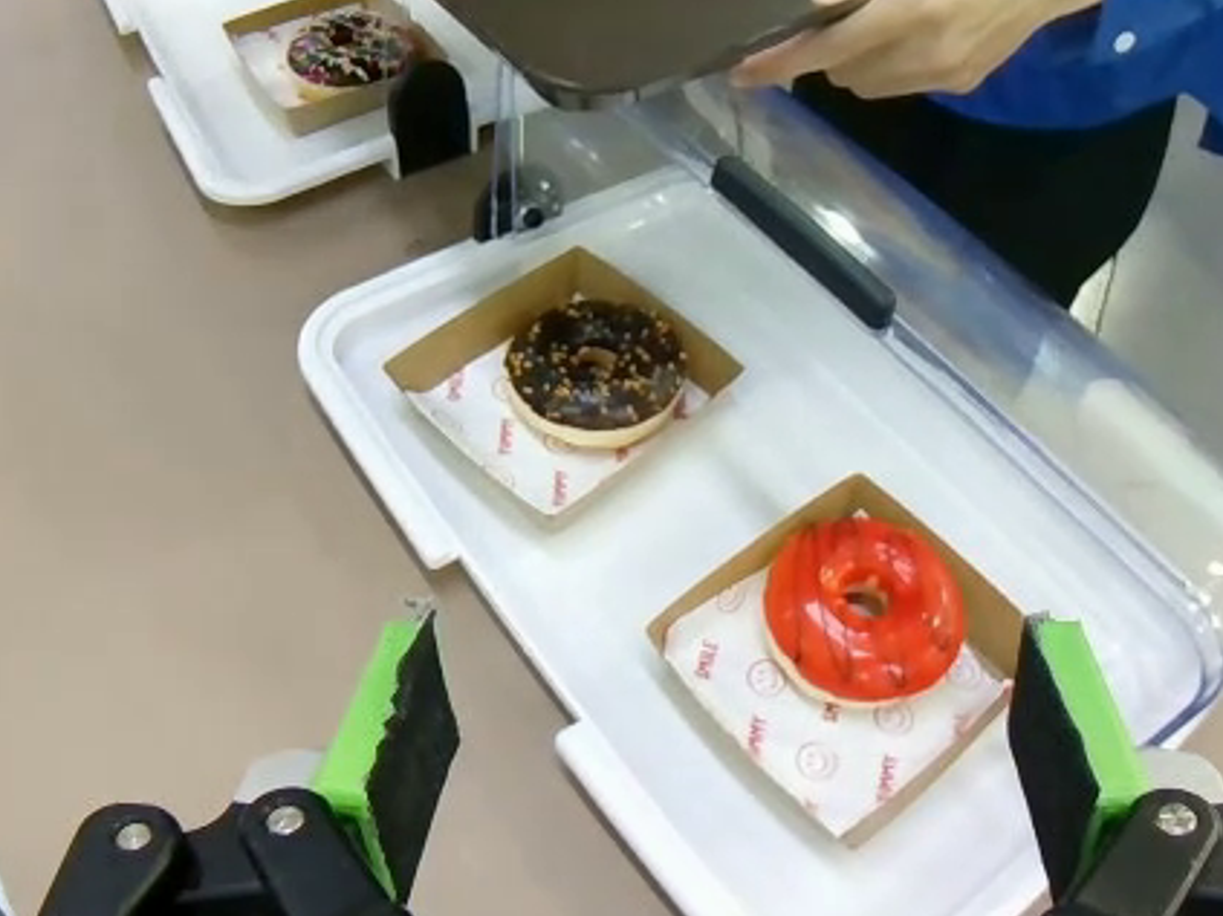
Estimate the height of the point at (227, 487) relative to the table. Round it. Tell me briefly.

Relative to the table, the height of the point at (227, 487) is 0 in.

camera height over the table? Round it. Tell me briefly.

The lens's height over the table is 17 in.

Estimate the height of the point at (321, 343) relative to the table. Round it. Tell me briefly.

Measured up from the table, the point at (321, 343) is at 1 in.

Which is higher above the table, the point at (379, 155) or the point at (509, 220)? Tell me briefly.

The one that's higher is the point at (509, 220).

